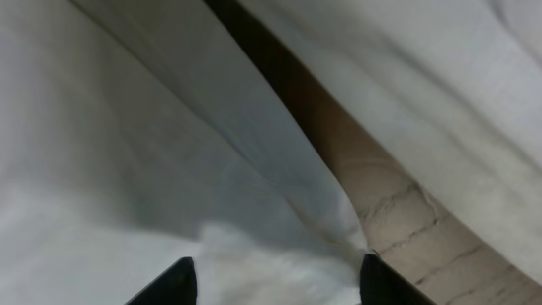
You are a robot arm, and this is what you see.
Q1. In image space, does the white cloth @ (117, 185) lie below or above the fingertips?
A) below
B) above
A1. B)

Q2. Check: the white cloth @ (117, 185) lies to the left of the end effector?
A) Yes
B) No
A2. A)

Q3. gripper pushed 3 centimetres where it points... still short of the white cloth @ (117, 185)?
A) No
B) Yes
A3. A)

